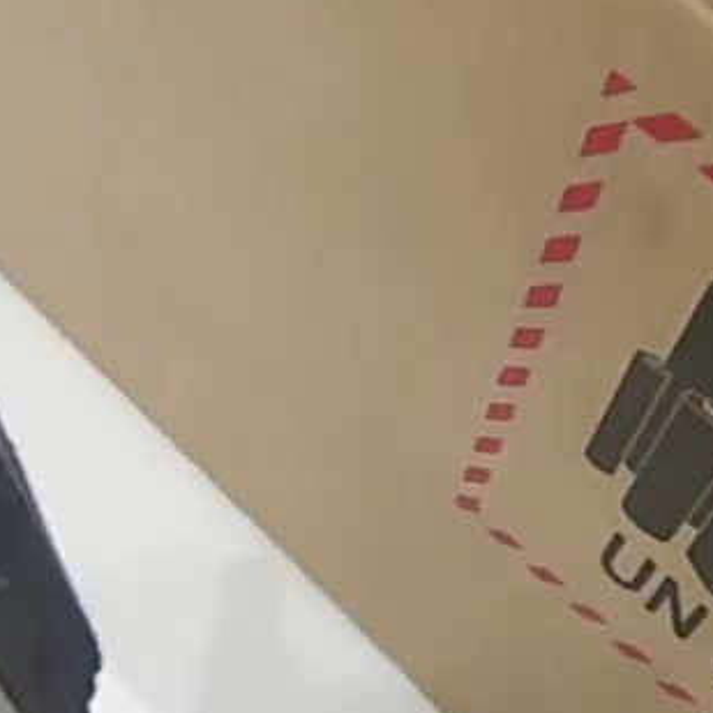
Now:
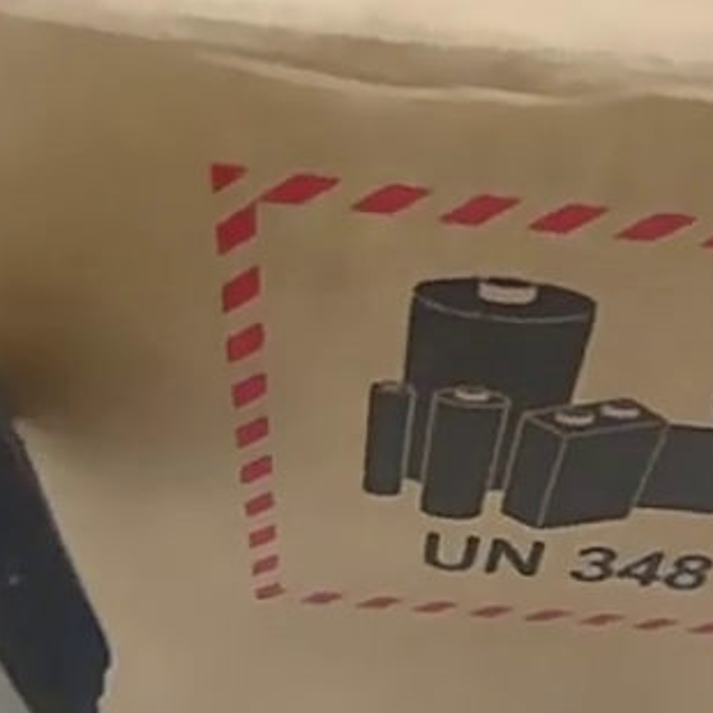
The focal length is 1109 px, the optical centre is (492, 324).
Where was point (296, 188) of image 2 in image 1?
moved
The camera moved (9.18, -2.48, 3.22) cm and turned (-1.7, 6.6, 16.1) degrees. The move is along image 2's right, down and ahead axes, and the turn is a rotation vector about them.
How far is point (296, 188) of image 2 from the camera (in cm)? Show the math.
Match in image 1: it moved, so can't triangulate
Depth by eye ≈ 9.7 cm
